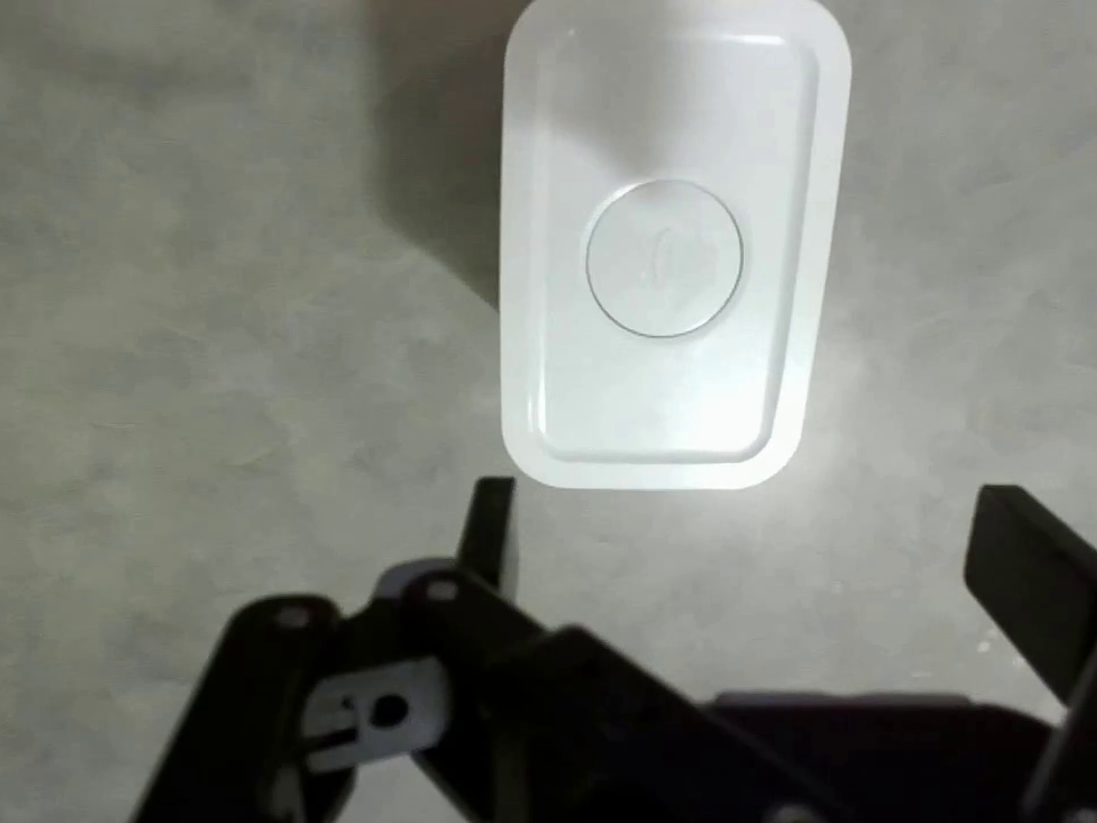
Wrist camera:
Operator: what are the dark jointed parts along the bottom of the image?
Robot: the gripper's fingers and linkages
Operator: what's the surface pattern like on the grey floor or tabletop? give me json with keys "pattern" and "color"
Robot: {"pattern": "mottled", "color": "grey"}
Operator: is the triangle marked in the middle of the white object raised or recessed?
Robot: it's a circle, not a triangle
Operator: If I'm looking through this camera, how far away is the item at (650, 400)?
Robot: 28.4 centimetres.
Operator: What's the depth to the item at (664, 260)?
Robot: 27.1 centimetres.
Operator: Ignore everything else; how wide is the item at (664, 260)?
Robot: 5.0 centimetres.
